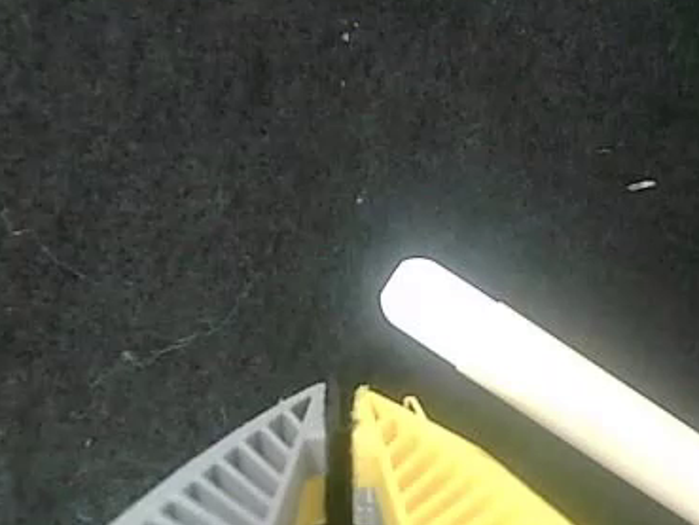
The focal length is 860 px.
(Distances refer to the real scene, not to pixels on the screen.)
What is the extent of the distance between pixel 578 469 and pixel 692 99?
0.065 meters

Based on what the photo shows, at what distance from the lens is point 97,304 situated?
0.141 meters

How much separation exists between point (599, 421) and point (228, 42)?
85 millimetres

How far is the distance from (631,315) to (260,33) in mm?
77

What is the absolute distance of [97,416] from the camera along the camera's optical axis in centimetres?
14.0

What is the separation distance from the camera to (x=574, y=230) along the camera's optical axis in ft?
0.461

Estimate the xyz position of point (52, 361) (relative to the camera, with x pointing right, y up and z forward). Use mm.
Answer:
(-46, -15, 141)

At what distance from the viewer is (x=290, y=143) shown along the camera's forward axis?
0.142m

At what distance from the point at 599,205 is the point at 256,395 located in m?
0.064

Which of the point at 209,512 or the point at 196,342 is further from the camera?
the point at 196,342

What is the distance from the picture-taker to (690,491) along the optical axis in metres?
0.126

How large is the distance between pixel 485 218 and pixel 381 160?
20 millimetres

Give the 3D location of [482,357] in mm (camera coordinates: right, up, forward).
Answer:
(20, -15, 131)

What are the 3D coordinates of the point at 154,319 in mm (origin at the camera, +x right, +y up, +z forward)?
(-31, -9, 141)

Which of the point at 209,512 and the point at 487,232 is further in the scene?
the point at 487,232

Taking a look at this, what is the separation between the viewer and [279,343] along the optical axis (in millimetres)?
140

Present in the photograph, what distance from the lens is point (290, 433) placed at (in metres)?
0.120

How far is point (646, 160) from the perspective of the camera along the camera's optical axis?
0.141 metres

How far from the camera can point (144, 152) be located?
0.143 m

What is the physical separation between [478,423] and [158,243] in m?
0.059

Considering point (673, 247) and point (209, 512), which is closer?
point (209, 512)
